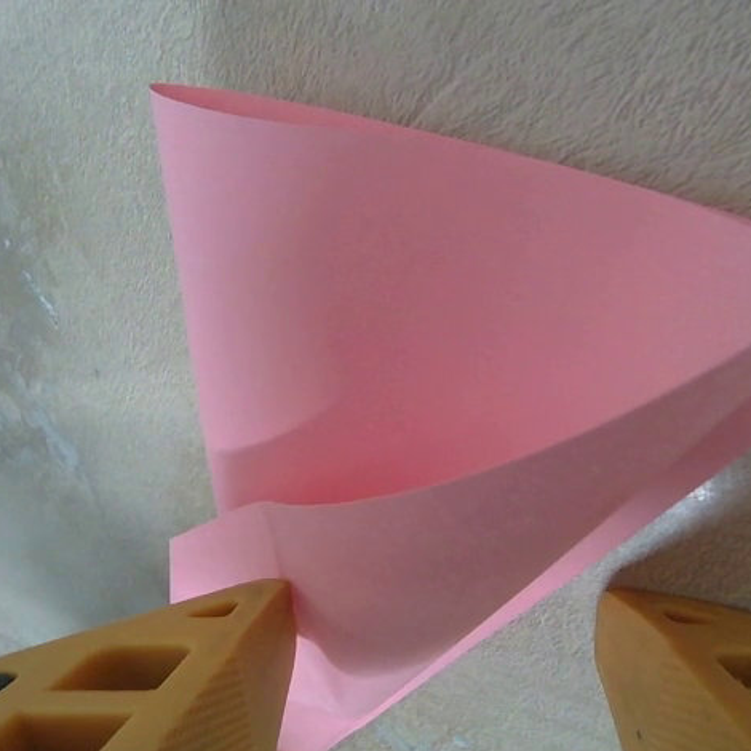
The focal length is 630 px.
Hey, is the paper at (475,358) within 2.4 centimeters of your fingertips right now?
Nope.
